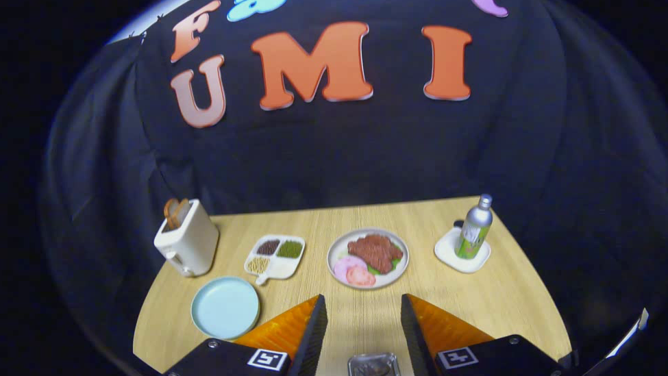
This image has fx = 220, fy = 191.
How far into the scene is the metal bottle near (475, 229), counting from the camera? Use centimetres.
~41.4 centimetres
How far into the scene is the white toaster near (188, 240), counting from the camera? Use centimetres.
~50.3 centimetres
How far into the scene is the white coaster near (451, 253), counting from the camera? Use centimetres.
~50.6 centimetres
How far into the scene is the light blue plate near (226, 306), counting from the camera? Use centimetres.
~44.0 centimetres
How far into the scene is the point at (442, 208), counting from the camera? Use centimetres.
~69.7 centimetres
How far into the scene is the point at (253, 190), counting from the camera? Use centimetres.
~91.0 centimetres
